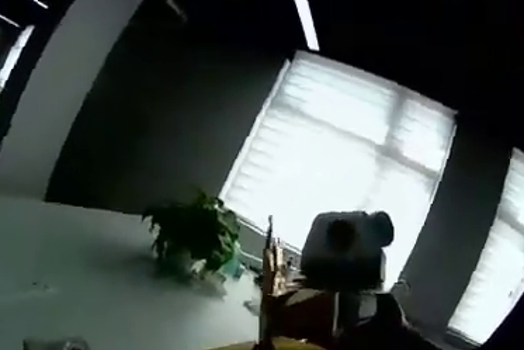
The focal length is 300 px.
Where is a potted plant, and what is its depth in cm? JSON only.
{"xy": [198, 231], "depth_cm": 110.6}
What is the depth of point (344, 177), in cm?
245.3
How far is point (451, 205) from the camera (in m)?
2.08
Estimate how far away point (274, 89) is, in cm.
273.7
